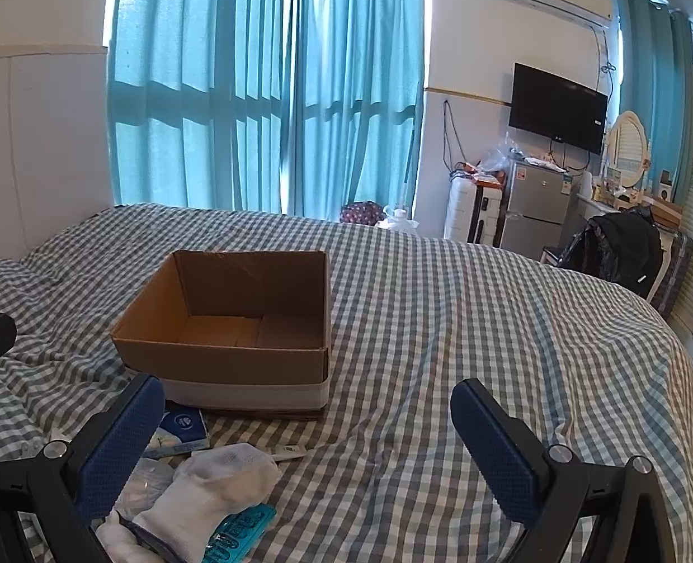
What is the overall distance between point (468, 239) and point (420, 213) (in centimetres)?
51.9

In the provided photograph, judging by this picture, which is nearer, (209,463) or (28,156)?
(209,463)

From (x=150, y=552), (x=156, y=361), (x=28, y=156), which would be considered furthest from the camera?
(x=28, y=156)

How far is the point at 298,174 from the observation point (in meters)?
2.364

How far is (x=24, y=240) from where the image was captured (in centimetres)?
54.1

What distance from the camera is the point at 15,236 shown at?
0.511 meters

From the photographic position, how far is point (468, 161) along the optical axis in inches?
81.76

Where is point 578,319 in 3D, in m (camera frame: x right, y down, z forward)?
(0.428, 0.069, 0.527)

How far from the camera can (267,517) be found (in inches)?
9.26

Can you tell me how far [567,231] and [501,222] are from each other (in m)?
0.507

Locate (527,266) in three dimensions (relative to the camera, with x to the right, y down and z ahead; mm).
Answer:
(378, -30, 647)

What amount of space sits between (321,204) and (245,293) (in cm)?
210.6

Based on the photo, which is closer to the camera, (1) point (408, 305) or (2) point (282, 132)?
(1) point (408, 305)

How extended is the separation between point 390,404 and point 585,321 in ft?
1.384

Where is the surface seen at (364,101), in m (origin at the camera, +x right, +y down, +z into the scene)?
(0.149, -1.238, 2.154)

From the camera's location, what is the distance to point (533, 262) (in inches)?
26.81

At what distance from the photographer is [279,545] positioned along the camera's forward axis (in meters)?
0.211

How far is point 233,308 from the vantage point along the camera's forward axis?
47.9 cm

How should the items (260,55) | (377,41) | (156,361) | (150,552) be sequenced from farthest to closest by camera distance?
(377,41)
(260,55)
(156,361)
(150,552)

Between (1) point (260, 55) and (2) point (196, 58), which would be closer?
(2) point (196, 58)

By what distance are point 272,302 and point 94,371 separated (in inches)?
10.38

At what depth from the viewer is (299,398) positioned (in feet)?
1.071

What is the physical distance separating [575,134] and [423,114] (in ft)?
3.489
